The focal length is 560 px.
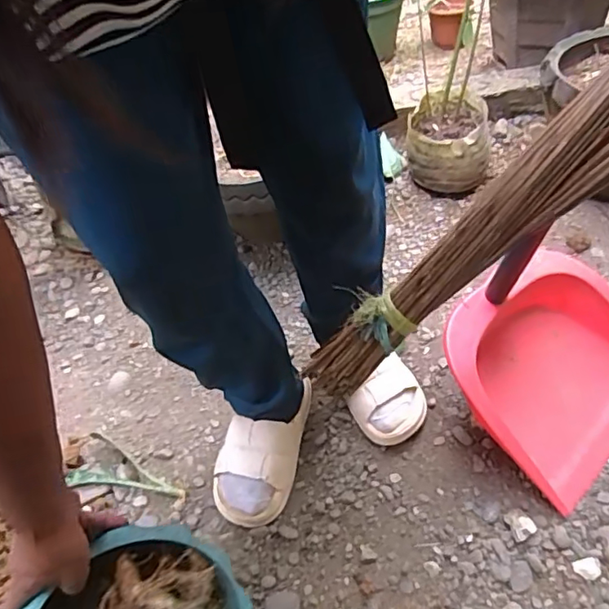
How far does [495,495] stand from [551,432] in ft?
0.370

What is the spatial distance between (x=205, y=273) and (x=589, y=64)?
91.0 cm

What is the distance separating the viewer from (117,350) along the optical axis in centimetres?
97.8

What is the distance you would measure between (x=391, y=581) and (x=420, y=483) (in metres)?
0.131

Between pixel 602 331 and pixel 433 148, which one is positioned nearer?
pixel 602 331

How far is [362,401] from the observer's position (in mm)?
804

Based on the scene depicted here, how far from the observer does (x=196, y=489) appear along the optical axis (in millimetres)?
792

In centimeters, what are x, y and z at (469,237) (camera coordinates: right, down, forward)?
(13.1, -5.3, 43.0)

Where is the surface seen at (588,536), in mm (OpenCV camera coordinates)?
(354, 289, 658)

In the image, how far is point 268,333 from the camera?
650 millimetres

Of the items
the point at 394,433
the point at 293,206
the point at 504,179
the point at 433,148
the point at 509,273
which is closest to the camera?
the point at 504,179

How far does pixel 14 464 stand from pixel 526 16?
1310mm

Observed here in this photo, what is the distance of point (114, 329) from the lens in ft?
3.306

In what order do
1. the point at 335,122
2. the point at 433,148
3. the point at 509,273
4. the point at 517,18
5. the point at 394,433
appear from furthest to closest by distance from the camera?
the point at 517,18
the point at 433,148
the point at 394,433
the point at 509,273
the point at 335,122

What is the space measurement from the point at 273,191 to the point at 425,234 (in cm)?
49.9

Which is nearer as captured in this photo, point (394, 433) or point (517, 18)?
point (394, 433)

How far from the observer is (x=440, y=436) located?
2.575 feet

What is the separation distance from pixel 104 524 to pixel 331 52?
47.5cm

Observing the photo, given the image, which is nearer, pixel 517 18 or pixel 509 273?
pixel 509 273

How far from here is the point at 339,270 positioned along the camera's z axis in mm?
668

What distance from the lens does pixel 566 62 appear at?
103.2 cm

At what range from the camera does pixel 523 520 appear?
0.677m

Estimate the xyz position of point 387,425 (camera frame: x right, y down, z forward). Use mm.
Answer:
(119, 171, 780)
